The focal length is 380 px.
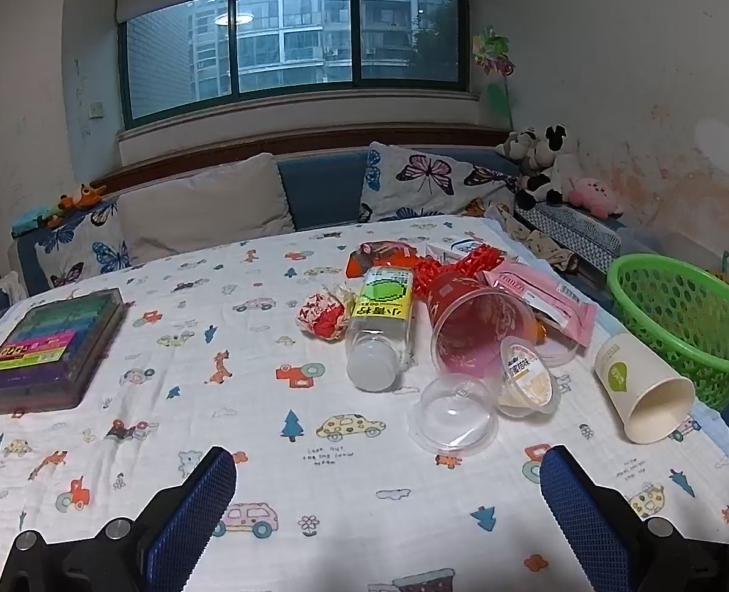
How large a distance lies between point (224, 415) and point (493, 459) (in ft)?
0.72

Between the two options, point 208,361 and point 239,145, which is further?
point 239,145

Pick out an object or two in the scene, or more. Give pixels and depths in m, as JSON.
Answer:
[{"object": "green basket", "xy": [691, 320], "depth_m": 0.437}, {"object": "bench", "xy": [325, 540], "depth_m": 0.194}]

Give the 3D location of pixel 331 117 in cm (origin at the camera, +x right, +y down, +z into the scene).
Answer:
(-18.4, -97.3, 188.5)

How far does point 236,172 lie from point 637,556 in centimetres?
132.9

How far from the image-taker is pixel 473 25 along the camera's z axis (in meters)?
1.81

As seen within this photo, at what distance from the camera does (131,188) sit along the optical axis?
140.1 centimetres

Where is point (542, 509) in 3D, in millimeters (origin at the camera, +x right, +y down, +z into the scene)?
(116, 137, 198)

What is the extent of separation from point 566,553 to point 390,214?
1.22 m

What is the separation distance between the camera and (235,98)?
1.84m

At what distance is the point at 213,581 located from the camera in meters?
0.16

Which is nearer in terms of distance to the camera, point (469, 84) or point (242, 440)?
point (242, 440)

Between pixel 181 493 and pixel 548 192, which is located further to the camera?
pixel 548 192

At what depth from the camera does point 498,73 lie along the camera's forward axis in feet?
4.61

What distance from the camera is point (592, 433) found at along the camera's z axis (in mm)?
249

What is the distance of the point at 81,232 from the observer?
1096 mm

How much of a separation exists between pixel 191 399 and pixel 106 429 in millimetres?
94

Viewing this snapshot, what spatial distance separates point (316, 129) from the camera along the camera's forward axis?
5.808ft
